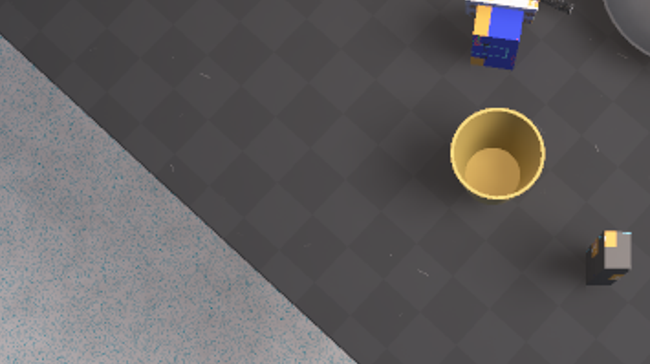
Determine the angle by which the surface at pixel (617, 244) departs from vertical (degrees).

90

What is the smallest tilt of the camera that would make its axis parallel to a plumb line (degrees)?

14

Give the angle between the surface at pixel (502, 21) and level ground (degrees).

0

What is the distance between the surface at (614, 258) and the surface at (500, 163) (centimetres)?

19

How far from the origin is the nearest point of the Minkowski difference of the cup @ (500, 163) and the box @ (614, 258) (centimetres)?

8

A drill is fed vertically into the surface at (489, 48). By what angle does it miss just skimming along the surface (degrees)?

0

